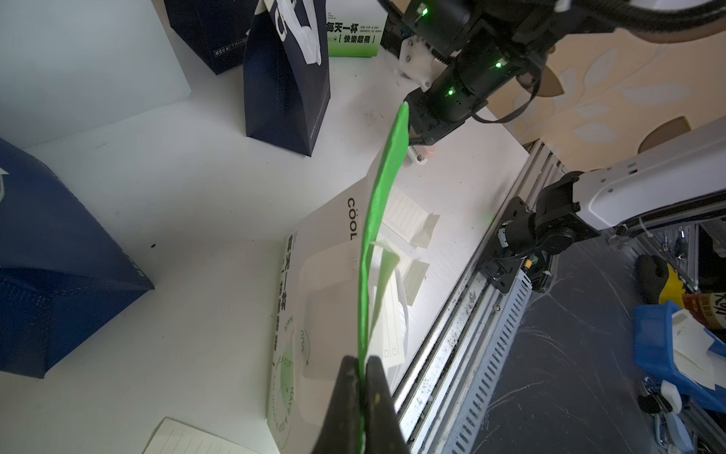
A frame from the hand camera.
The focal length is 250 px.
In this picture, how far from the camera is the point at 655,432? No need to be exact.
About 18 in.
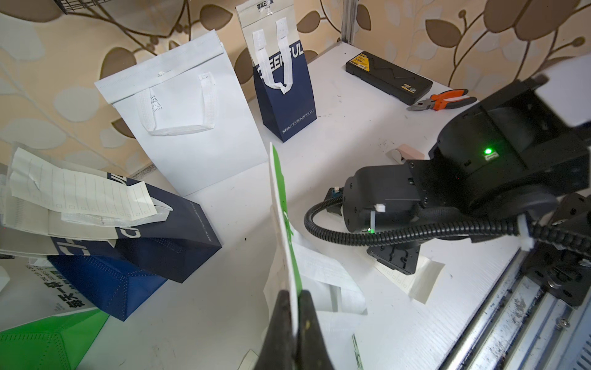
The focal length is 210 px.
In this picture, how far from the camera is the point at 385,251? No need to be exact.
About 12 in.
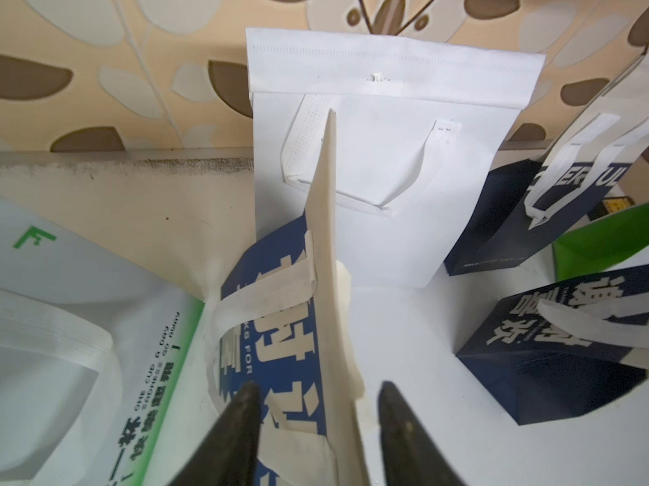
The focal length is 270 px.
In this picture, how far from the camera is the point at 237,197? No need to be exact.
About 15 in.
